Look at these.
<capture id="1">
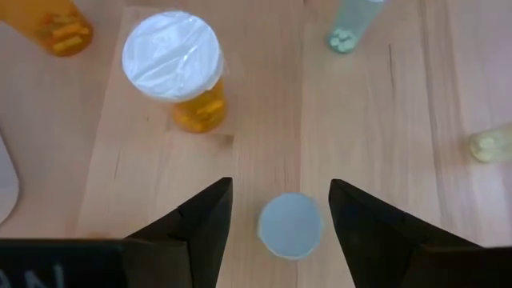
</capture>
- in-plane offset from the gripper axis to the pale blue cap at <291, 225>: right by 0.004 m and down by 0.013 m
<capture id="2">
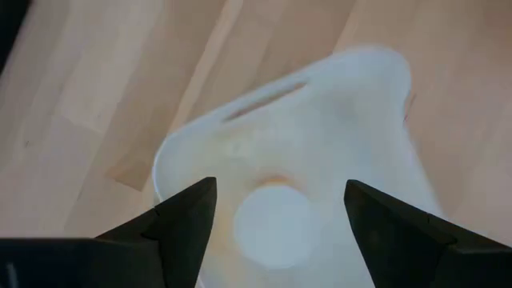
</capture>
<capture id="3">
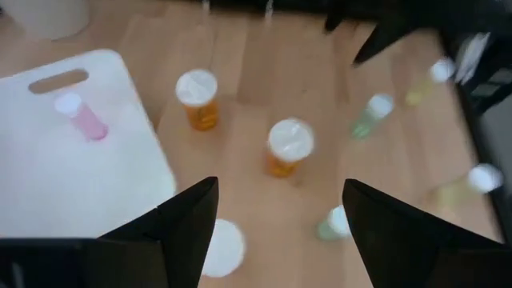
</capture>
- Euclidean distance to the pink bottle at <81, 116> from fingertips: 0.261 m
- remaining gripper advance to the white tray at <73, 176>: 0.164 m
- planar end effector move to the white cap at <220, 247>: left by 0.041 m and down by 0.094 m
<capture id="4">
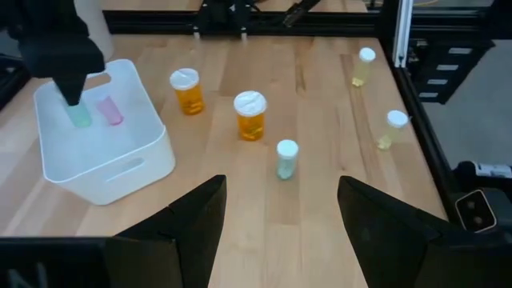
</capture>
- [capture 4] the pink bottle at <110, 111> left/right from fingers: left by 0.246 m
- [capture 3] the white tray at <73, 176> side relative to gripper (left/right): left
